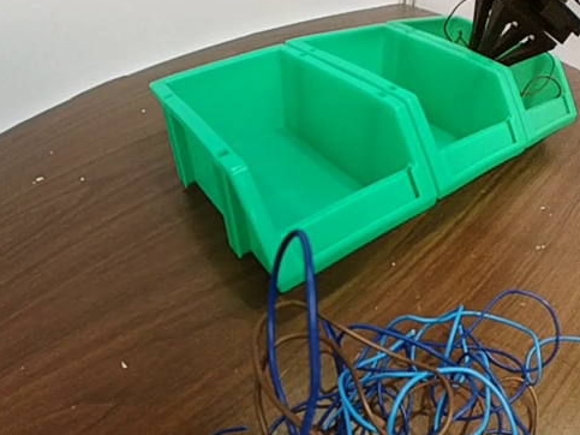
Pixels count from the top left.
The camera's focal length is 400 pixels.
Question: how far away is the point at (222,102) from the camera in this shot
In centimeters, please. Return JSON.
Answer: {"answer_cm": 31.6}

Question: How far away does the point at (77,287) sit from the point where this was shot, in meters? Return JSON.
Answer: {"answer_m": 0.243}

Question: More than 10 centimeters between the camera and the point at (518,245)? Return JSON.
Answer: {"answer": true}

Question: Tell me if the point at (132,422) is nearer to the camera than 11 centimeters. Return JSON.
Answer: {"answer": false}

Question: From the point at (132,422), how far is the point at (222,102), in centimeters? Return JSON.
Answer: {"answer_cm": 24.2}

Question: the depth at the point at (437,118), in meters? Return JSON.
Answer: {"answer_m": 0.355}

